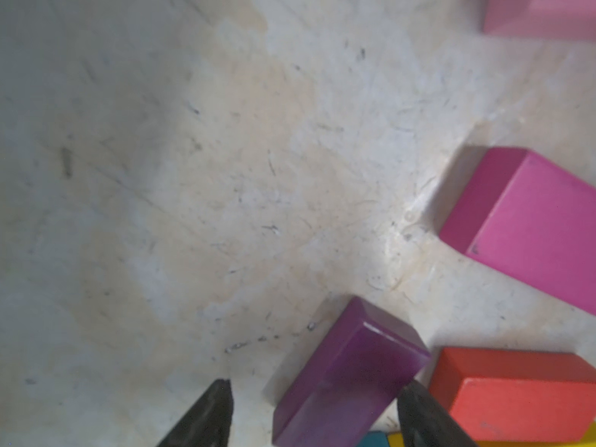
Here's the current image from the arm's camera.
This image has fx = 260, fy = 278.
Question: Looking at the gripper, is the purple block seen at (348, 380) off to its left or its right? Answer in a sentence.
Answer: Compared with the jaws, the purple block seen at (348, 380) is off to the right.

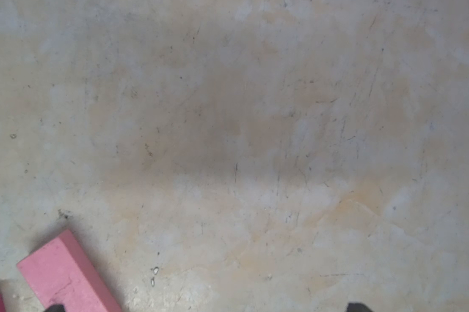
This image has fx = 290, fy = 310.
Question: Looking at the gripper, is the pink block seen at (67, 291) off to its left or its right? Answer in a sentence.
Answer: Compared with the jaws, the pink block seen at (67, 291) is off to the left.

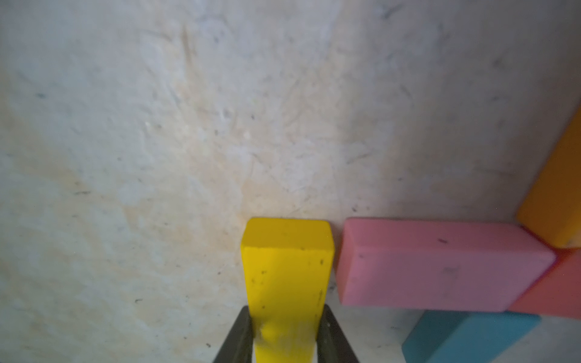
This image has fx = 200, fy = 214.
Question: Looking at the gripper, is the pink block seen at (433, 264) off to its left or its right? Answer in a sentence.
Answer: Compared with the jaws, the pink block seen at (433, 264) is off to the right.

